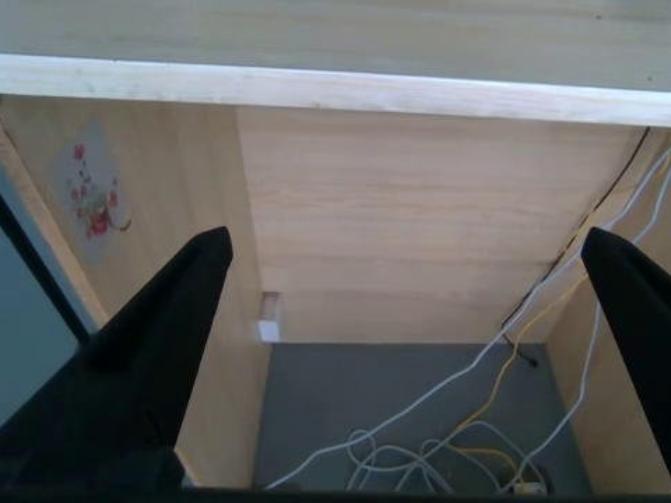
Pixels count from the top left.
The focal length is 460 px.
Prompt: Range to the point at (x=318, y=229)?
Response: 85.9 cm

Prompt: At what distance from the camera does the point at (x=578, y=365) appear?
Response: 97.6 cm

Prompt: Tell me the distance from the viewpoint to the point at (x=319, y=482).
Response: 93.9 cm

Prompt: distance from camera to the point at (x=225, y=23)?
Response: 24.8 cm

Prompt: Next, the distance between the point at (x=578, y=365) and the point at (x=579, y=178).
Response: 44.4 cm

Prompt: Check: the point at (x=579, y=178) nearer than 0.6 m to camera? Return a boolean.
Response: false

